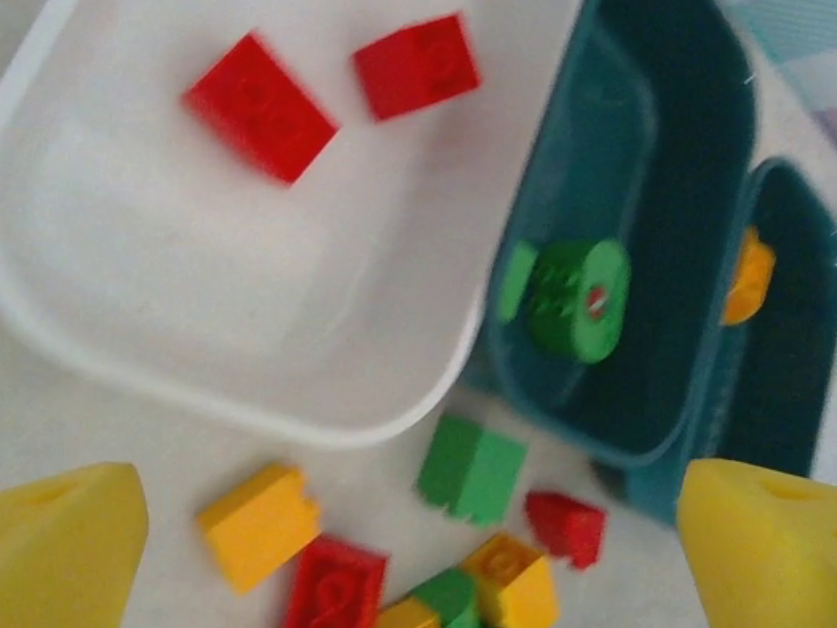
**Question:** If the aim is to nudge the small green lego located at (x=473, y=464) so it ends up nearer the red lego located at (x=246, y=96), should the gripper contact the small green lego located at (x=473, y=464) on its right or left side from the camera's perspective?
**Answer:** right

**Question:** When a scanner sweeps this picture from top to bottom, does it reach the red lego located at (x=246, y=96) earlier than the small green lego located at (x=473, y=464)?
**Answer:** yes

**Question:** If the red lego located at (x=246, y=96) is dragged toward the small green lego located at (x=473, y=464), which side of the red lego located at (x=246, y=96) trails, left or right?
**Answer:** left

